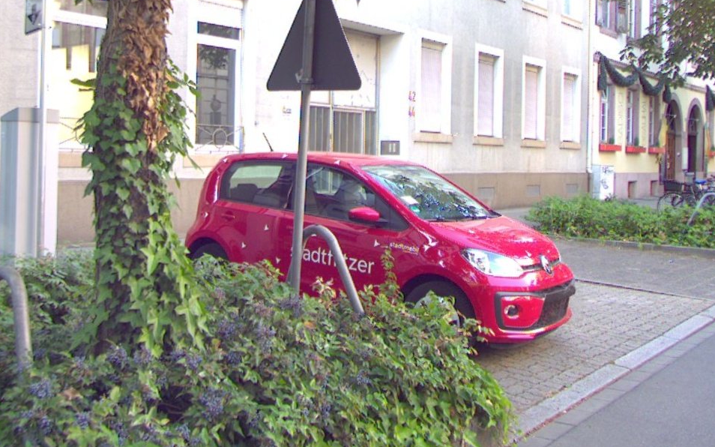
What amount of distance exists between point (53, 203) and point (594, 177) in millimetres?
18010

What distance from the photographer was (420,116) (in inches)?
618

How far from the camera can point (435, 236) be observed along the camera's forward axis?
572 centimetres

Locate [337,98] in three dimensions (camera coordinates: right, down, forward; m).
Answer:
(-0.40, -2.35, 14.47)

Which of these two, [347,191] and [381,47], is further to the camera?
[381,47]

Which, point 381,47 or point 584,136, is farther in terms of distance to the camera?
point 584,136

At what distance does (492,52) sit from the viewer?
719 inches

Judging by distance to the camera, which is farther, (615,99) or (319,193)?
(615,99)

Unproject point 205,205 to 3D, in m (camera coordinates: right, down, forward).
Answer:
(-1.48, -0.16, 7.11)

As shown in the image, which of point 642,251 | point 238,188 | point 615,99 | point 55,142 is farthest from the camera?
point 55,142

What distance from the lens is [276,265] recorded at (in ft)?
21.4

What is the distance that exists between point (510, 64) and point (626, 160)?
29.1 feet

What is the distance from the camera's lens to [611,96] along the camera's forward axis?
81.9 ft

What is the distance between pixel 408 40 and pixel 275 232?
9544 millimetres

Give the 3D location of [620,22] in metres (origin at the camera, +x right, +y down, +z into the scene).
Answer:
(8.45, -6.26, 24.75)

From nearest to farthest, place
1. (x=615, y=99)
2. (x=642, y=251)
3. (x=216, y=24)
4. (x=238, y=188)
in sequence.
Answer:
(x=238, y=188)
(x=642, y=251)
(x=216, y=24)
(x=615, y=99)

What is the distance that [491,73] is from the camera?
722 inches

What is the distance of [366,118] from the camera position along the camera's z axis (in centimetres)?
1527

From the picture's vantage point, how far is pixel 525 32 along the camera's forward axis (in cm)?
1929

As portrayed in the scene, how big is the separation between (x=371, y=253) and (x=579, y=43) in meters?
18.1

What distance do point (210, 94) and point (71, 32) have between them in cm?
1424

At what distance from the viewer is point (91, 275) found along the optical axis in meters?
7.55

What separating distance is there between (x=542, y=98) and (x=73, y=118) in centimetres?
1424
